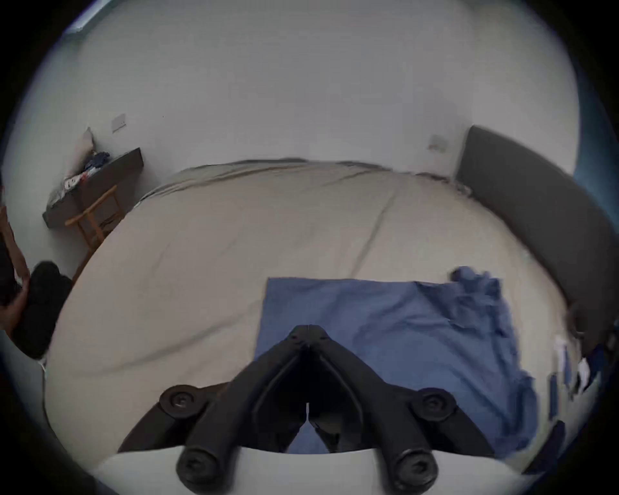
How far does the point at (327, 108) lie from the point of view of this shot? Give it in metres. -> The camera is 0.791 metres from the point at (327, 108).
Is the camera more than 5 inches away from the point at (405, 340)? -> Yes
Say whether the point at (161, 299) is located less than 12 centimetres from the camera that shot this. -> No
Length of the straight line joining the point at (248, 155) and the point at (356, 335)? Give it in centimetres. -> I'd say 104.1 centimetres.
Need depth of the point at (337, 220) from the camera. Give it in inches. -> Roughly 20.9 inches from the viewpoint.
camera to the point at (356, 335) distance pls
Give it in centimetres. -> Estimated at 27.2 centimetres.
